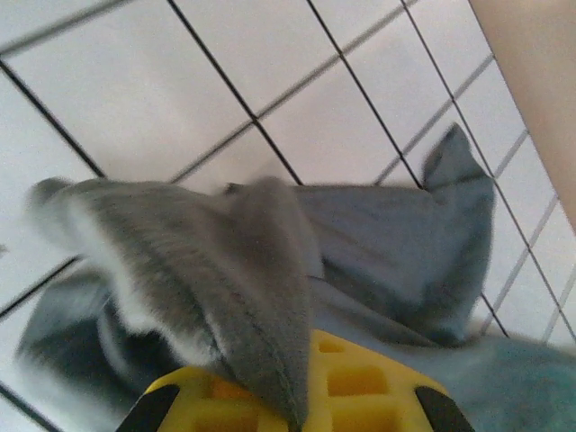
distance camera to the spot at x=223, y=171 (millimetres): 231
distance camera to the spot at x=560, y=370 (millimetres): 393
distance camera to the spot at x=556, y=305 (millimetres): 434
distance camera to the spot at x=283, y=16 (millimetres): 259
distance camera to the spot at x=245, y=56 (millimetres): 242
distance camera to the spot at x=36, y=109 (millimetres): 182
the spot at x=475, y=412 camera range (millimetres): 320
